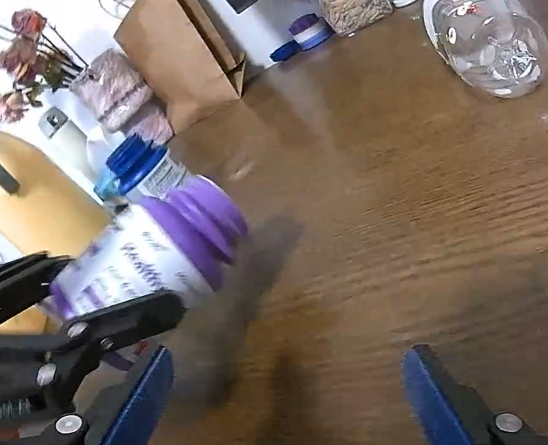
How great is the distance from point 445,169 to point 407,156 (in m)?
0.034

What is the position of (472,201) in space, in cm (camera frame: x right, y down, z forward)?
(9.6, -1.1, 16.4)

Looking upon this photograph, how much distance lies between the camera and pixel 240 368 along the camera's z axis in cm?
18.5

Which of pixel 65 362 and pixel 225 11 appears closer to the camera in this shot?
pixel 65 362

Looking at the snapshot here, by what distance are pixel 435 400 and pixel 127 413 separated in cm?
7.5

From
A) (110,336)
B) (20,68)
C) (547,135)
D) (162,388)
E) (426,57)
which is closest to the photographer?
(162,388)

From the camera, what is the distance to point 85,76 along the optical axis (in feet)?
2.049

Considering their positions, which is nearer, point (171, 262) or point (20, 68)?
point (171, 262)

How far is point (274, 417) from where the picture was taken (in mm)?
150

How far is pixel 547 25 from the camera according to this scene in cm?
22.1

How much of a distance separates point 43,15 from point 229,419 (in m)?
0.910

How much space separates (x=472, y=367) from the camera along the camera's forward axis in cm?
11.3

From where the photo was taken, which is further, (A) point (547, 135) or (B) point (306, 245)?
(B) point (306, 245)

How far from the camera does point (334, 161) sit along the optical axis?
0.269 meters

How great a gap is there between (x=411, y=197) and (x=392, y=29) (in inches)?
13.14

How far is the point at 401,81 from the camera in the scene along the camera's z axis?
296 mm

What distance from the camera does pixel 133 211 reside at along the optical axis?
6.70 inches

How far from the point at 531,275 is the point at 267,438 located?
0.131 m

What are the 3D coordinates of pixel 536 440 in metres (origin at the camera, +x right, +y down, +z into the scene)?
(0.057, 0.046, 0.055)

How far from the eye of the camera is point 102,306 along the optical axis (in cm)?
15.0

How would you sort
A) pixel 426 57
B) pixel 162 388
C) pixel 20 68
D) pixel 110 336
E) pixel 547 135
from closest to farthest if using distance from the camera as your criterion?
pixel 162 388 → pixel 110 336 → pixel 547 135 → pixel 426 57 → pixel 20 68

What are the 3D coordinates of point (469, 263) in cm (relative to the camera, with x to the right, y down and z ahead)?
(8.3, 1.6, 14.3)

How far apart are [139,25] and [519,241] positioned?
687mm
